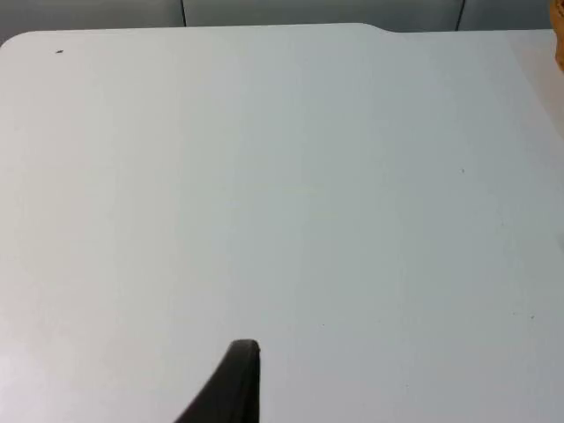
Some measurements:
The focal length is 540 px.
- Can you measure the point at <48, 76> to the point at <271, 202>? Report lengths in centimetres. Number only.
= 35.5
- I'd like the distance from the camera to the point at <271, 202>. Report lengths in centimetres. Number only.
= 54.2
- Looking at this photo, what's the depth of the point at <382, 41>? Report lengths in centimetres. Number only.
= 73.7
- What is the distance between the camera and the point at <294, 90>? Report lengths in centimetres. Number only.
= 66.5
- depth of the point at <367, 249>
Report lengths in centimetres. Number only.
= 50.2
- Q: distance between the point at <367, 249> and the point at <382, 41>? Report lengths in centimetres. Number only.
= 36.2
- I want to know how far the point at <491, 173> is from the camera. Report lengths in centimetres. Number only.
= 57.0
